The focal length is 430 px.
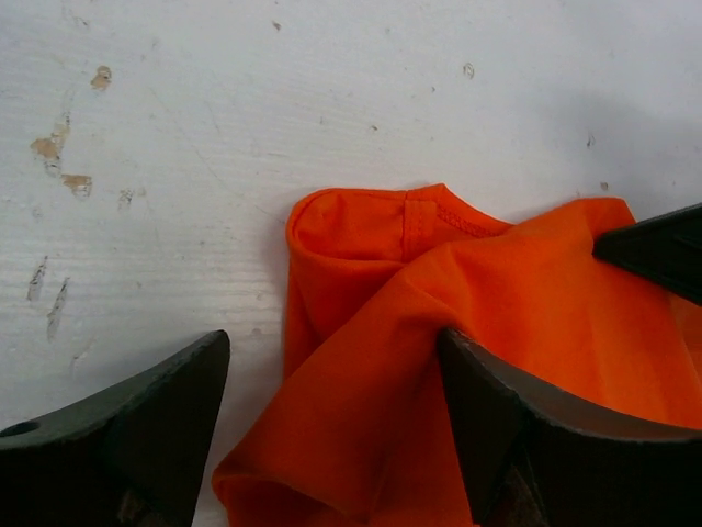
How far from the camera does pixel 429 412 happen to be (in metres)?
0.14

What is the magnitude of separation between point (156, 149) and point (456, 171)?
0.13 meters

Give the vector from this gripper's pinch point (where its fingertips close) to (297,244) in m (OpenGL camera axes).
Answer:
(-0.014, 0.033, -0.009)

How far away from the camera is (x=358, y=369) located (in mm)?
136

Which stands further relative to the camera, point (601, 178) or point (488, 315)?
point (601, 178)

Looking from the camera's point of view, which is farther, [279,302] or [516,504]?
[279,302]

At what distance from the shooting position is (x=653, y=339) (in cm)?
21.1

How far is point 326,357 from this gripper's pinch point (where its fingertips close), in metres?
0.01

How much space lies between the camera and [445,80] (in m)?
0.21

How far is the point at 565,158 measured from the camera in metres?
0.24

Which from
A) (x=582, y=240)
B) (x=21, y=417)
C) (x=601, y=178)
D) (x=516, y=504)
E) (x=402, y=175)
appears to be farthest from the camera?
(x=601, y=178)

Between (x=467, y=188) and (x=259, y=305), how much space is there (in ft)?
0.37

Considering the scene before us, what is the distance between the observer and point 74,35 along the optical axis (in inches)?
5.64

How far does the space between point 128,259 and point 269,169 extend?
6.0 cm

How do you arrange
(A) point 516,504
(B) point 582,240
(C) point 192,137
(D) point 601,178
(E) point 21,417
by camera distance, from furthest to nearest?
(D) point 601,178, (B) point 582,240, (C) point 192,137, (E) point 21,417, (A) point 516,504

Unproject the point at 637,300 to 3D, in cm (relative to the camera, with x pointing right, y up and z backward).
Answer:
(14.2, -1.7, -21.5)

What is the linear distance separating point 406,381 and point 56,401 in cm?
10.9

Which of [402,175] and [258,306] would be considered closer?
[258,306]

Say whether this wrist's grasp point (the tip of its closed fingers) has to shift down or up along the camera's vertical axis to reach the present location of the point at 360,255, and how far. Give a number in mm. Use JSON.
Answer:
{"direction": "up", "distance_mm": 29}

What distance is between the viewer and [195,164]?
15.5 cm

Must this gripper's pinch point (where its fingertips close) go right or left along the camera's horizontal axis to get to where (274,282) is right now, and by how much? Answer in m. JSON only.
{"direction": "left", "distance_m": 0.023}

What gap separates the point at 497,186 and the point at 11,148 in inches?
7.70

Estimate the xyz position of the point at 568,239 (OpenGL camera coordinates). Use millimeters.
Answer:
(101, 13, -205)

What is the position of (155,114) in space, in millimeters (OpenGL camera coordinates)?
(-72, 54, -151)

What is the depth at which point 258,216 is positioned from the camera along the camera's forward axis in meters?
0.16

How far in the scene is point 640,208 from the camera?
0.26 meters

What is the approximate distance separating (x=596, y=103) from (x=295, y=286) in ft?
0.71
